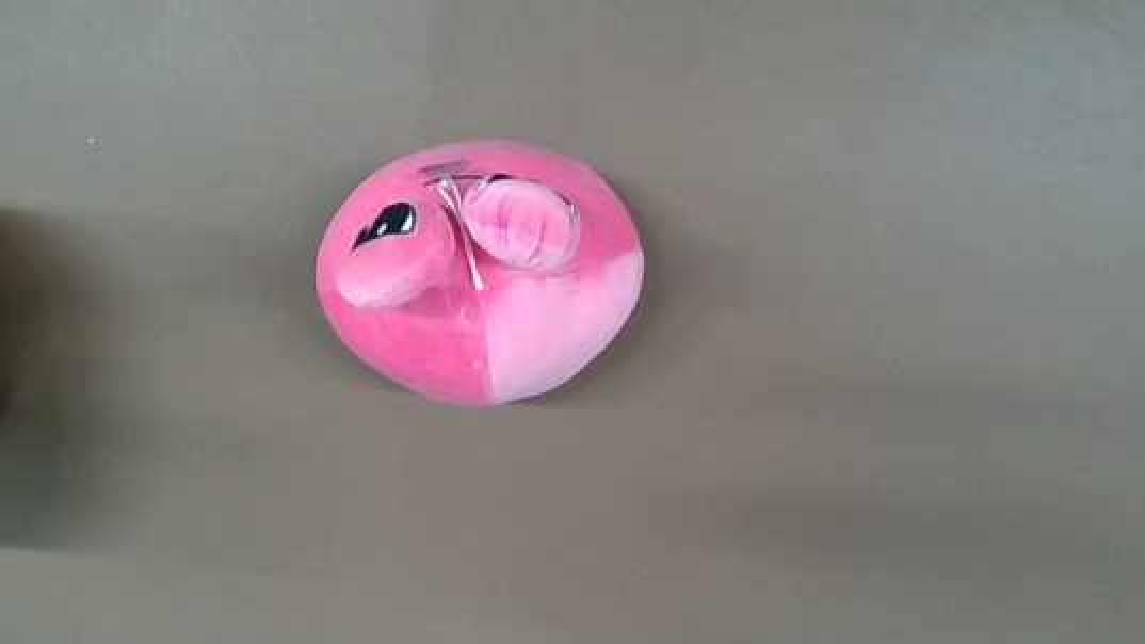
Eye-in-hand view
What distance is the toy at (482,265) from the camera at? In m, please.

Estimated at 0.404 metres.

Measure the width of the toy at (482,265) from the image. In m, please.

Approximately 0.163 metres.

